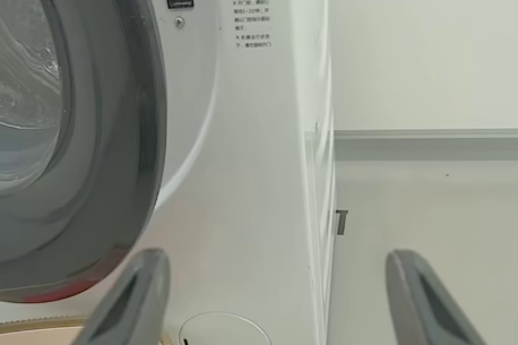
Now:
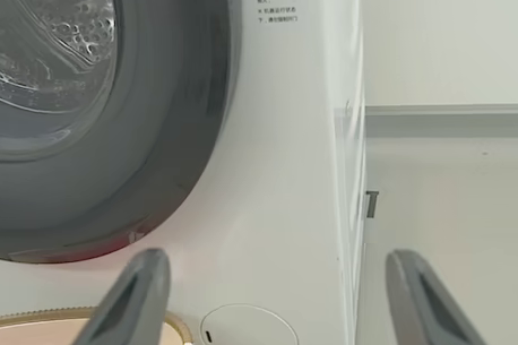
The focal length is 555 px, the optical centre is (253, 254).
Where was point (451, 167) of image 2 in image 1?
[416, 188]
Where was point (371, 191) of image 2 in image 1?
[340, 210]
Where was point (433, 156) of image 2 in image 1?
[399, 178]
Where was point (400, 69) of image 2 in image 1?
[367, 95]
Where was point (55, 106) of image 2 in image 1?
[42, 123]
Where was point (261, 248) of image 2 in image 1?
[237, 257]
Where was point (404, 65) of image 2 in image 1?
[370, 91]
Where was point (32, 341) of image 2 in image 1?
out of view
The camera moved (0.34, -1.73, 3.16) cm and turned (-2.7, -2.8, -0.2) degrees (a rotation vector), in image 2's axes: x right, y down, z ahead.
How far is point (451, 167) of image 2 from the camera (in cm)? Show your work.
Match in image 1: (416, 188)
Lens distortion: small
Without the rotation = (416, 188) rotated by (2.7, 2.8, 0.2) degrees = (447, 161)
Disparity in y = 161 - 167 = -6 px, too small to triangulate
Estimated depth ≈ 99.7 cm
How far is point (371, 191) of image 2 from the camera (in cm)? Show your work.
Match in image 1: (340, 210)
Lens distortion: small
Without the rotation = (340, 210) rotated by (2.7, 2.8, 0.2) degrees = (369, 183)
Disparity in y = 183 - 191 = -8 px, too small to triangulate
Estimated depth ≈ 96.5 cm
